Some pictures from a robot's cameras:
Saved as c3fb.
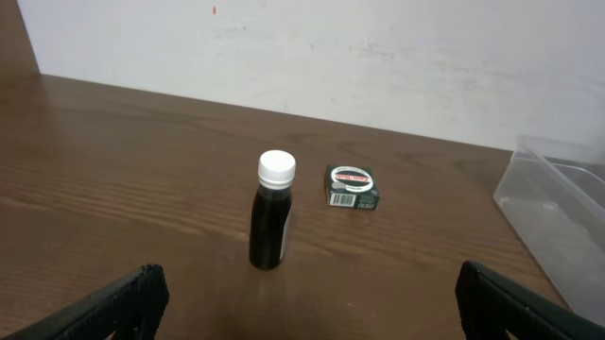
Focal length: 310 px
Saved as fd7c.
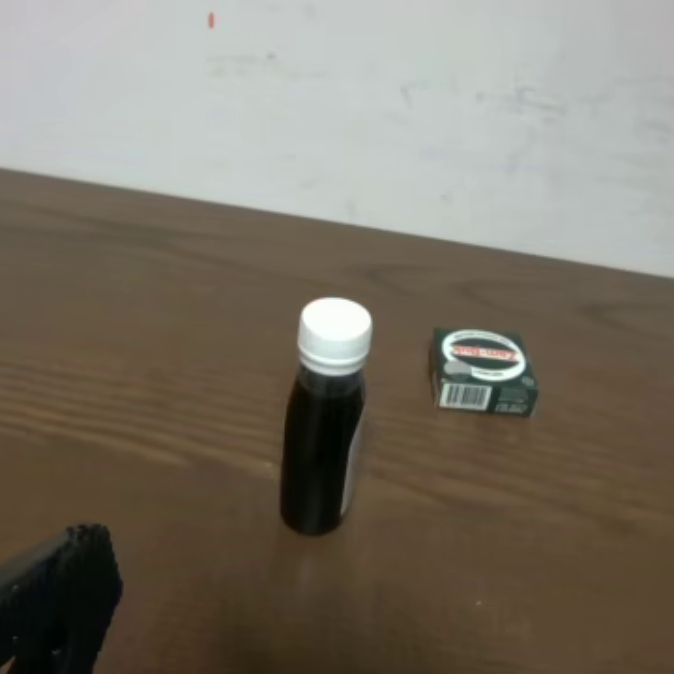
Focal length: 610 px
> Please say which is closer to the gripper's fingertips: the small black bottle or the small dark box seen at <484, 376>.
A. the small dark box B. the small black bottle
B
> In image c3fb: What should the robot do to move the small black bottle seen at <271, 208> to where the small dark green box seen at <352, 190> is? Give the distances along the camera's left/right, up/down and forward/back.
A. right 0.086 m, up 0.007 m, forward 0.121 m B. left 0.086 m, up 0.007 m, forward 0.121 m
A
